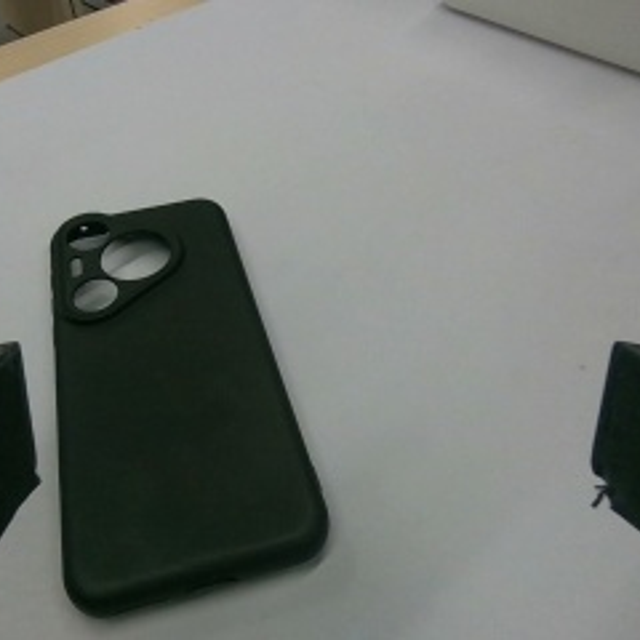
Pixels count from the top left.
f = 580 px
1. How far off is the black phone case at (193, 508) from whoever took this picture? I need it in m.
0.168 m.
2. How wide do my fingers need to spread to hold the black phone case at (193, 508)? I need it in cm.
roughly 7.4 cm
